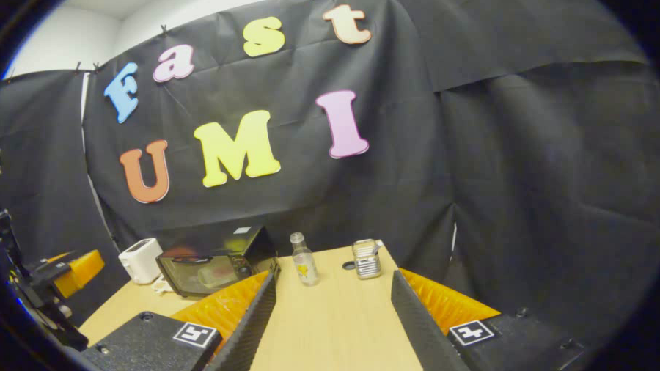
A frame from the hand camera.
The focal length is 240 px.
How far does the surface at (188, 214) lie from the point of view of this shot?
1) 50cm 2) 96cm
2
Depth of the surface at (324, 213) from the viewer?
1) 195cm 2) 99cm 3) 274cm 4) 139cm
2
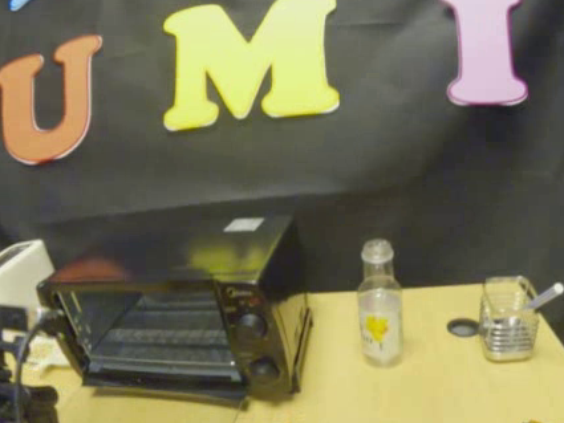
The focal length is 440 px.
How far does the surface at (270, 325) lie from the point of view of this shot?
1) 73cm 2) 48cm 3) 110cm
2
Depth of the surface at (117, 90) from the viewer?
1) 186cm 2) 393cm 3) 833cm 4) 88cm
4
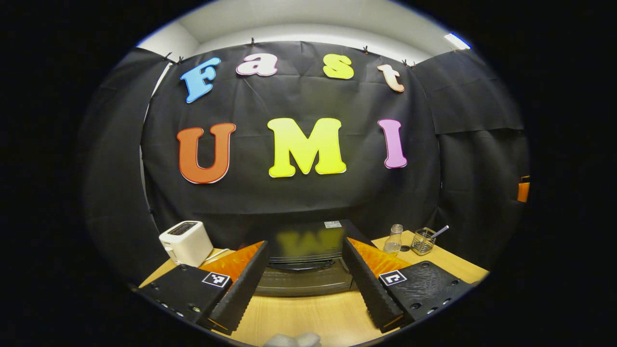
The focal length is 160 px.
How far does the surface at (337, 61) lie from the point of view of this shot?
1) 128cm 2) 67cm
2
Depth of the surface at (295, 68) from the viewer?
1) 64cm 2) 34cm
1
